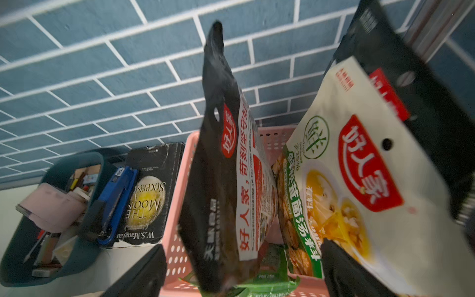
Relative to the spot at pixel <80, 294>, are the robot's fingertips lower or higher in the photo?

Higher.

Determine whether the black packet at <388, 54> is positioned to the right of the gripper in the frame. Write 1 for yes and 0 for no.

1

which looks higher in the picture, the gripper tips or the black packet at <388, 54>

The black packet at <388, 54>.

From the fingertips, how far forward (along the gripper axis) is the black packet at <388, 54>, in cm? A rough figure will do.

Roughly 9 centimeters.

